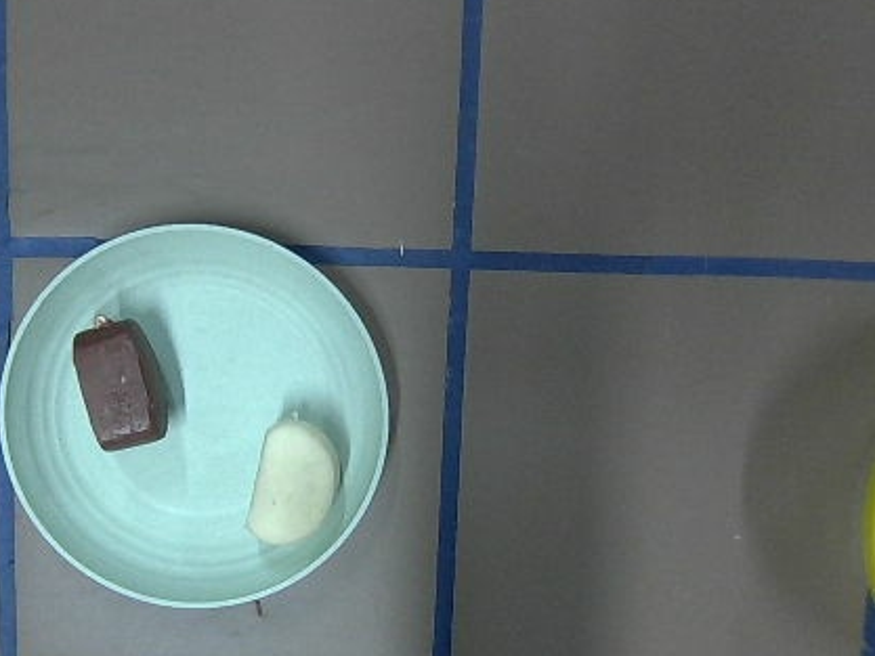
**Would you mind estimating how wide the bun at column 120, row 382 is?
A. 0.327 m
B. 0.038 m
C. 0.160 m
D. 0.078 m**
B.

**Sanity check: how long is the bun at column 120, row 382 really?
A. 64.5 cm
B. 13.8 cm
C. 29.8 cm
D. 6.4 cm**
D.

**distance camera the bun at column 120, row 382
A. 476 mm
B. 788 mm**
A.

